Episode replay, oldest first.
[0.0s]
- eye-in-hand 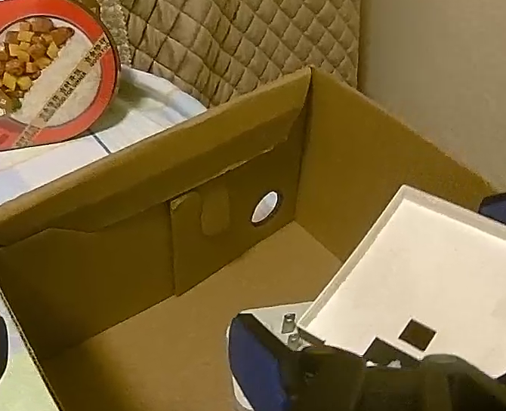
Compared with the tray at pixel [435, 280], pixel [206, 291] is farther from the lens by 5.1 inches.
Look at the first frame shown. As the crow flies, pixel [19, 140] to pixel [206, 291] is 8.6 inches.
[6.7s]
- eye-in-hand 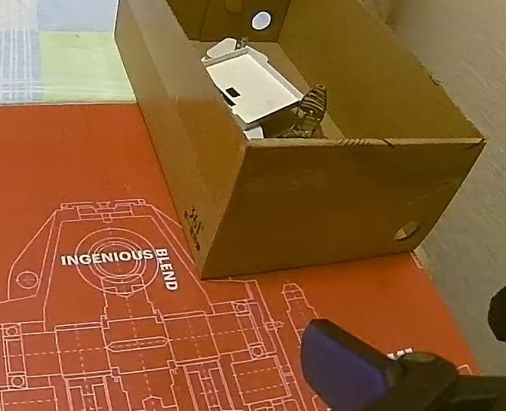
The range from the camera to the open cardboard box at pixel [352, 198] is 15.7 inches.
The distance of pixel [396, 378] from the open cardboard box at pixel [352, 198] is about 11.9 inches.
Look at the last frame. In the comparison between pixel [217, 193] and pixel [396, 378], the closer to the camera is pixel [396, 378].
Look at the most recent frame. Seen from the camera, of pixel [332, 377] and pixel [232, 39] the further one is pixel [232, 39].
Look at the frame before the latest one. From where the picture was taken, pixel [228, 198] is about 12.9 inches away.
